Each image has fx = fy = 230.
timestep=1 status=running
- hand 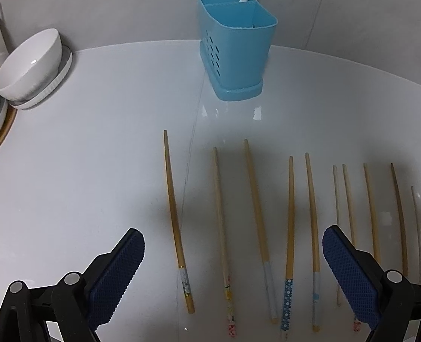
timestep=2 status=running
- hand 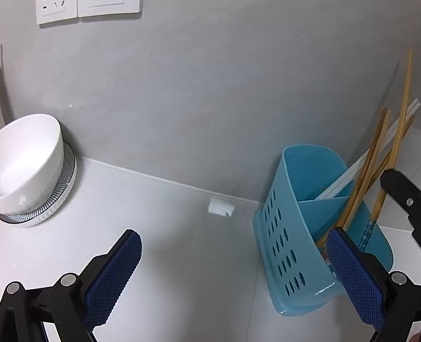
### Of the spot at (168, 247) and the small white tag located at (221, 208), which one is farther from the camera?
The small white tag located at (221, 208)

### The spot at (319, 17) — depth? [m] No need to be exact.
0.14 m

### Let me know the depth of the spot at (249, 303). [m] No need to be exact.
0.26 m

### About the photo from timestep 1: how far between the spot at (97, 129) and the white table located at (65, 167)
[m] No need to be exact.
0.08 m

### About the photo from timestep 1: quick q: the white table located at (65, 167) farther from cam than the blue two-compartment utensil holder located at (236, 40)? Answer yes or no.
Yes

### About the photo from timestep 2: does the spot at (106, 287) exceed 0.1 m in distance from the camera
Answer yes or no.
No

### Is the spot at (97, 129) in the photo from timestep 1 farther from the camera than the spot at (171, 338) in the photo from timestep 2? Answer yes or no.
Yes

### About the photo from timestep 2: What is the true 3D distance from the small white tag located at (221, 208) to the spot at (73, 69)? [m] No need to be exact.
0.29 m

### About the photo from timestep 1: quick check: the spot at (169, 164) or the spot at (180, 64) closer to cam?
The spot at (169, 164)

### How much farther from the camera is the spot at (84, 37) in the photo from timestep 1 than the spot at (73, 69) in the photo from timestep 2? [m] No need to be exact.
0.17 m

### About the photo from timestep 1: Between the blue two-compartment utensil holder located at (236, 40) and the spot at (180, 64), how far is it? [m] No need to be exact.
0.17 m

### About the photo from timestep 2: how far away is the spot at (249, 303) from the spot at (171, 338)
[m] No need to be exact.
0.11 m

